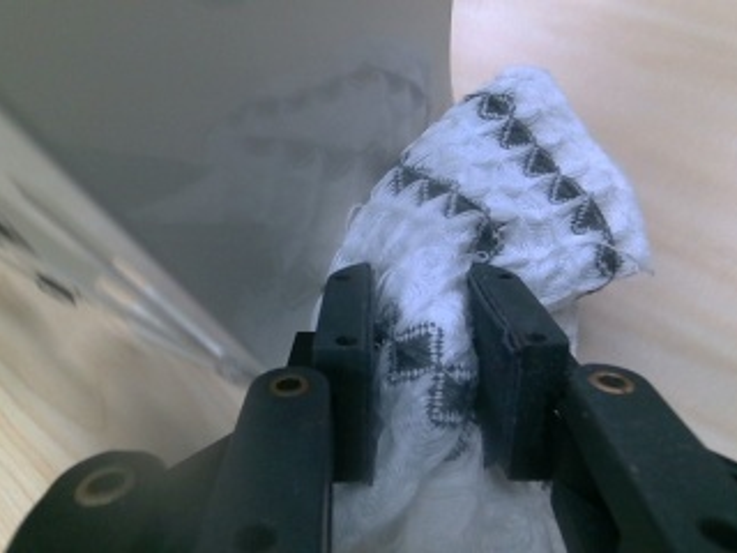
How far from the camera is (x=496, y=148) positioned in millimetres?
101

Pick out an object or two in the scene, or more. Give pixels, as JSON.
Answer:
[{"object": "folding rack", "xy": [210, 127]}]

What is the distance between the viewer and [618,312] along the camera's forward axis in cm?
16.3

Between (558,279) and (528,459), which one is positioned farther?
(558,279)

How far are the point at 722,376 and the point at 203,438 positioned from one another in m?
0.162

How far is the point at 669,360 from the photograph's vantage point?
154mm

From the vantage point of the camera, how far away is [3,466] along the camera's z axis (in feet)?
0.547

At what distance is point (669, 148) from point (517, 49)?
3.22 inches

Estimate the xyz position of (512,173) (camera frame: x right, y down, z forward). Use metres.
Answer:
(0.029, -0.020, 0.099)

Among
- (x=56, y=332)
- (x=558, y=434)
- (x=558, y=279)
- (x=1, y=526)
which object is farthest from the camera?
(x=56, y=332)

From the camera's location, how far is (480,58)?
0.228 metres

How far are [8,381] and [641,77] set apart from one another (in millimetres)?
277

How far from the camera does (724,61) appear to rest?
20.8 cm

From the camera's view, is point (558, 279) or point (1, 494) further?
point (1, 494)

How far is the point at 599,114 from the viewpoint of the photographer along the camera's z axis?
0.667 feet

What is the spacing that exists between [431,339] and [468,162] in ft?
0.123

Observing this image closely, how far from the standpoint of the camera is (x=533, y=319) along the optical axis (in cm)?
7.6

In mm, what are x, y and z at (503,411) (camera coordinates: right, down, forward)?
(20, 20, 75)
